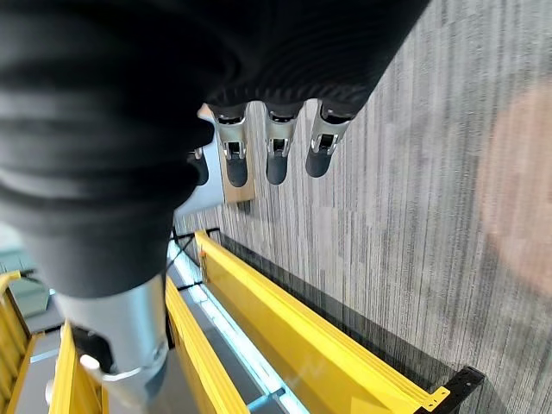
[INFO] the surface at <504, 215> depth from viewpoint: 47 cm
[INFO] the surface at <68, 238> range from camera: 5 cm
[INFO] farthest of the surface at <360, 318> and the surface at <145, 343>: The surface at <360, 318>
